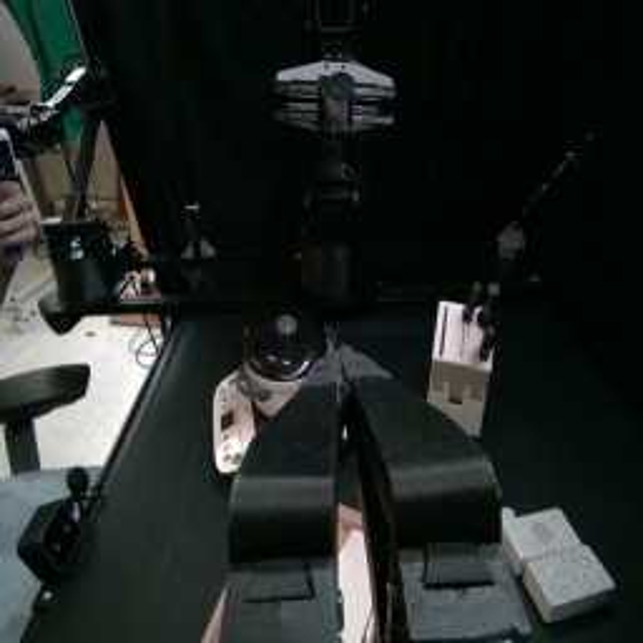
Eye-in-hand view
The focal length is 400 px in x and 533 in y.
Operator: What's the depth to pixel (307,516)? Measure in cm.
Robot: 7.1 cm
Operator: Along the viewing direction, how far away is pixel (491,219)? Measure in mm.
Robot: 857 mm
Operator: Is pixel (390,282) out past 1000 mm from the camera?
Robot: no
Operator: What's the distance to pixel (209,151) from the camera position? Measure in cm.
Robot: 77.5 cm
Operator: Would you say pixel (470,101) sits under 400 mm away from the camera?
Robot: no
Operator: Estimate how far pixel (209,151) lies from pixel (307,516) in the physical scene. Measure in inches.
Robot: 31.0 in
